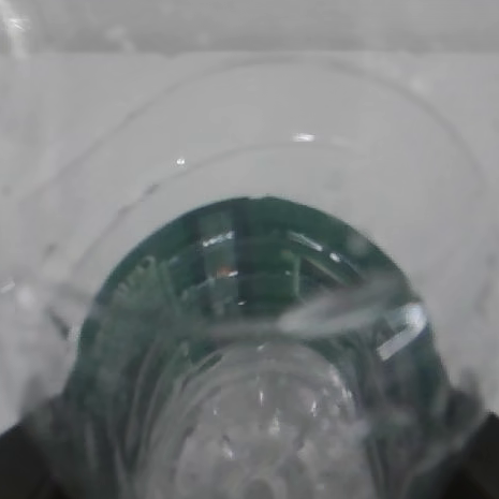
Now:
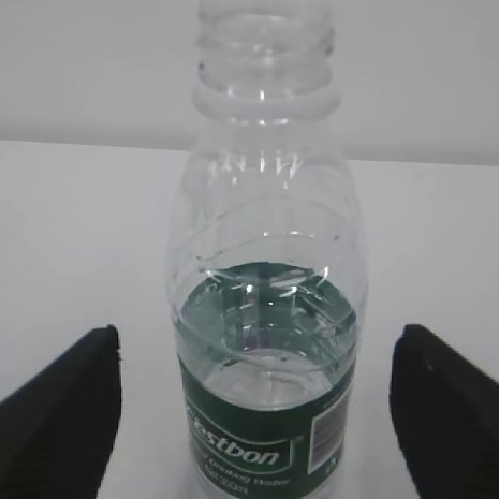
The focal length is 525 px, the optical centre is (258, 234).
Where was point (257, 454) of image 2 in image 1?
out of view
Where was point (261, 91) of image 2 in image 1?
out of view
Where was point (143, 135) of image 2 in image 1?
[52, 43]
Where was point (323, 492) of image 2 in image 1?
out of view
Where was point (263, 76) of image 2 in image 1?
out of view
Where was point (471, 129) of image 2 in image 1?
[462, 13]
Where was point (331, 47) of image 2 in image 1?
out of view
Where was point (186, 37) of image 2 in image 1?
out of view
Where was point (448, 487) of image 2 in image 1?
on the gripper
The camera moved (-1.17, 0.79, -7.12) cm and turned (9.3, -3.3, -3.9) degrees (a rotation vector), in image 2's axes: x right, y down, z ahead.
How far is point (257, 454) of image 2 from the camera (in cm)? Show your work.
Same point in image 1: out of view, so can't triangulate
Estimated depth ~ 15.6 cm
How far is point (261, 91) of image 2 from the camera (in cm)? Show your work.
Same point in image 1: out of view, so can't triangulate
Estimated depth ~ 41.3 cm
